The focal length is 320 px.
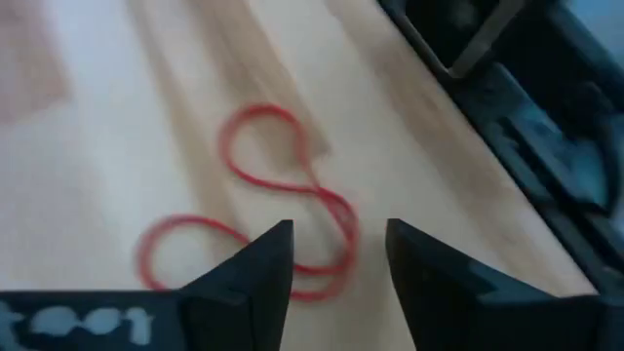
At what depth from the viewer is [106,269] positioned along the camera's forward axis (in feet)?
0.36

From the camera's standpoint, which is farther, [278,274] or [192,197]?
[192,197]

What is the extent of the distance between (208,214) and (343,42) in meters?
0.09

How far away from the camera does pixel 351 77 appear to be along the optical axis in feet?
0.44

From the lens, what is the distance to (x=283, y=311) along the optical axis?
0.279 feet

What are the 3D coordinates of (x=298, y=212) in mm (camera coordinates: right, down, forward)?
(-6, 12, 116)

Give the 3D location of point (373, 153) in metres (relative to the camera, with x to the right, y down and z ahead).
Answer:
(0.023, -0.010, 0.122)

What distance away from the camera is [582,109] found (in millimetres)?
93

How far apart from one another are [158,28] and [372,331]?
0.16 metres

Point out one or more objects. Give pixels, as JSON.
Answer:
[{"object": "red rubber band", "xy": [284, 188]}]

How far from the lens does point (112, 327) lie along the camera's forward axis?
1.36 inches

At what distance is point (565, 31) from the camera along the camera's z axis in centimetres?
8.7

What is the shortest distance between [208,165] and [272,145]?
2.6 centimetres

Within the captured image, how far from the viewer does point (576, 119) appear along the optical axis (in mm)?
97

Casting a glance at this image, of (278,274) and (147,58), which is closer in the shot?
(278,274)

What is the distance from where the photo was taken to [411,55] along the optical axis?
0.14 meters

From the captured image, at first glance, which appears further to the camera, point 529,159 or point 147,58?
point 147,58

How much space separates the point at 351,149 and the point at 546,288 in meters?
0.08
